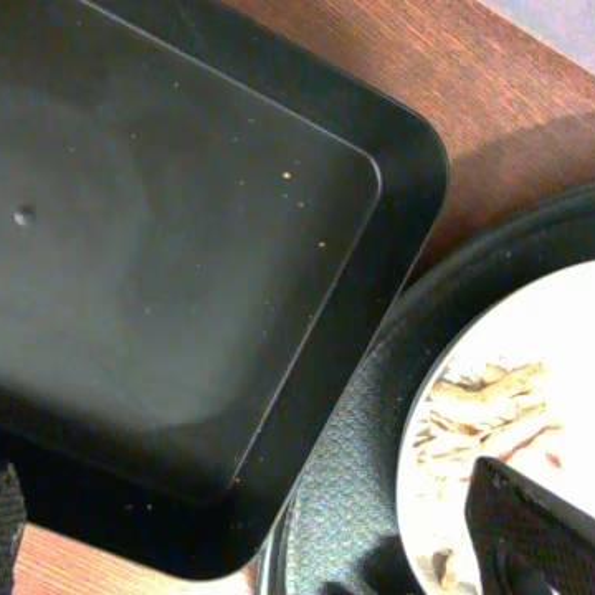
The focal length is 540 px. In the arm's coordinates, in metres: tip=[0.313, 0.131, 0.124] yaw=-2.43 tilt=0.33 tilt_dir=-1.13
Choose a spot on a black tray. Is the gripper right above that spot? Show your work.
Black tray: at (76, 207)
Where the gripper would land: (217, 337)
Error right in the picture ≈ -0.056 m
Error up in the picture ≈ 0.053 m
Picture right, in the arm's axes = (cos(yaw), sin(yaw)) = (cos(-2.43), sin(-2.43)) = (-0.757, -0.653)
Picture up, in the arm's axes = (-sin(yaw), cos(yaw)) = (0.653, -0.757)
Move = error right * picture right + error up * picture up = -0.056 * (-0.757, -0.653) + 0.053 * (0.653, -0.757) = (0.077, -0.004) m
Goal = tip + move = (0.313, 0.131) + (0.077, -0.004) = (0.390, 0.127) m
Distance to move = sqrt(0.077^2 + (-0.004)^2) = 0.077 m
Lined up (within 0.02 m)? 0.077 >= 0.02, so no
